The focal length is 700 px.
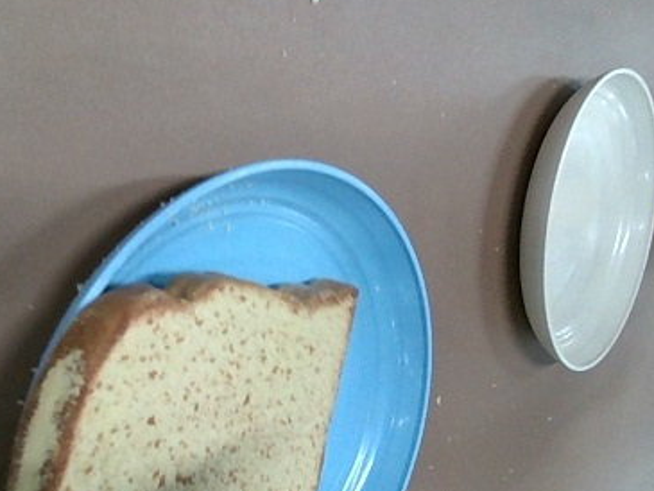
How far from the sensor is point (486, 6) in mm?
370

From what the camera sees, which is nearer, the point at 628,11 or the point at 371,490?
the point at 371,490

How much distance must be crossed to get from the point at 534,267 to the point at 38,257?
310 millimetres

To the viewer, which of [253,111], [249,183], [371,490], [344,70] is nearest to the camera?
[249,183]

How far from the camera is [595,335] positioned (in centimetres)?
52.1

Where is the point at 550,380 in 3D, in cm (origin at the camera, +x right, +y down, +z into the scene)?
(16.4, 10.0, 51.9)

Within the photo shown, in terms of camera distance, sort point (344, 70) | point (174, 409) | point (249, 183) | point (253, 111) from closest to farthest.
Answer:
point (174, 409) < point (249, 183) < point (253, 111) < point (344, 70)

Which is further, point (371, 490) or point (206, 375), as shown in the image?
point (371, 490)

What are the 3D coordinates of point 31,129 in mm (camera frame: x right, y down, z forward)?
(-82, -32, 189)

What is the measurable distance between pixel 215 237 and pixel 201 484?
8.1cm

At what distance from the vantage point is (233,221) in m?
0.239

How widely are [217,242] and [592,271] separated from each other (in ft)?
1.216

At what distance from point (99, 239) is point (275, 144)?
0.083 meters

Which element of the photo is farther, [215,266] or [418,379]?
[418,379]

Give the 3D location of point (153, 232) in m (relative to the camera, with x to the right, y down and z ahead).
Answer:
(-0.049, -0.004, 0.192)

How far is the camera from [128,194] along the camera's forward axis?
0.216 meters

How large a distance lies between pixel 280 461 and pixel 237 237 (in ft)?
0.257

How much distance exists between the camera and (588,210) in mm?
506

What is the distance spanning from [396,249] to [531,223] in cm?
16.2

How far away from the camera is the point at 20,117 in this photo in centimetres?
18.6

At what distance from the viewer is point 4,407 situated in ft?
0.626

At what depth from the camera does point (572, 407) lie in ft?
1.845

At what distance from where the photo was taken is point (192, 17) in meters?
0.227
